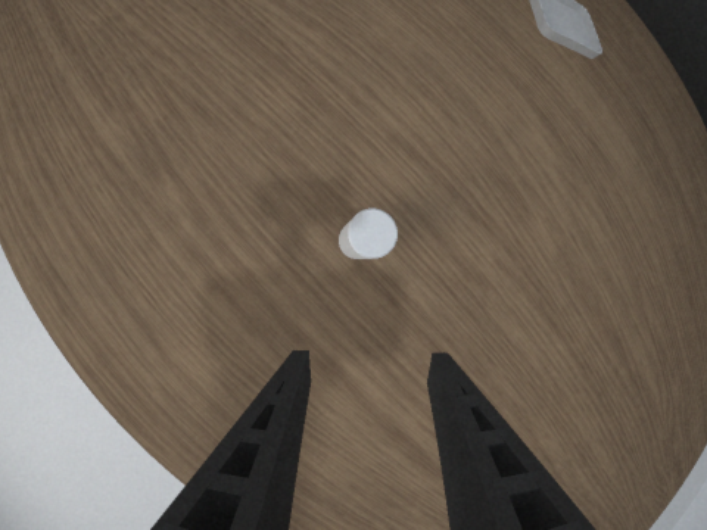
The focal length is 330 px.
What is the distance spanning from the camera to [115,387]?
0.777 feet

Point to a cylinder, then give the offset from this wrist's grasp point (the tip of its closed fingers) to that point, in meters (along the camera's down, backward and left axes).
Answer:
(368,234), offset (-0.045, -0.109, -0.005)

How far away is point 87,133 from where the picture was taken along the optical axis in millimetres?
229

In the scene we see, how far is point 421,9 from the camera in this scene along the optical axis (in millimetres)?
269

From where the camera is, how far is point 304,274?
25.9 centimetres

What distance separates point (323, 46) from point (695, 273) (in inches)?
26.09

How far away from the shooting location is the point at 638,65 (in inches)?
12.57

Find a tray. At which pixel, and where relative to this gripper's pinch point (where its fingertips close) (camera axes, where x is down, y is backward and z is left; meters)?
(569, 24), offset (-0.363, -0.211, -0.296)

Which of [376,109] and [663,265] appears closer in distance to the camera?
[376,109]

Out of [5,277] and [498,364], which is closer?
[498,364]

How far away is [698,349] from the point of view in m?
0.35

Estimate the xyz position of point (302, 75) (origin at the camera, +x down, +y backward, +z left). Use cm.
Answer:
(-16.9, -25.6, 4.6)

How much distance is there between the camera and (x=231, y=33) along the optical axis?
246 mm

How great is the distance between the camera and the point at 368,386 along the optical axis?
0.27 m

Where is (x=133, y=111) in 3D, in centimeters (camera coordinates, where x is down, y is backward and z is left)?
(-14.6, -23.5, 20.9)

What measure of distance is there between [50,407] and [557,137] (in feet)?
5.25

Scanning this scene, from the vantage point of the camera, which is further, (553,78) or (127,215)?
(553,78)

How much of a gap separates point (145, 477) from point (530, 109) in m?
1.42

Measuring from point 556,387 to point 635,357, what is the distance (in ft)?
0.53
